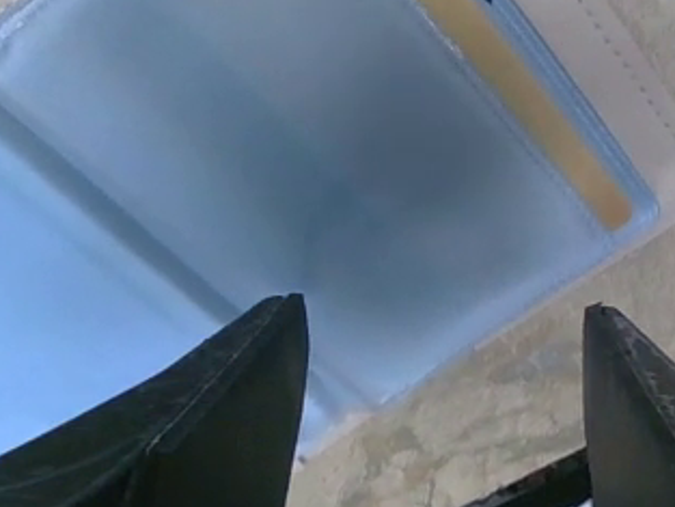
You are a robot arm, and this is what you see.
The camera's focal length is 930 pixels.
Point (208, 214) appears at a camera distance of 16.7 centimeters.
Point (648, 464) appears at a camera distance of 8.8 centimeters.
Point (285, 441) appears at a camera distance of 13.4 centimeters.
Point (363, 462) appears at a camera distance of 20.5 centimeters.
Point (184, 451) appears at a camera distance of 9.2 centimeters.
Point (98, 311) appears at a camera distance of 17.7 centimeters.
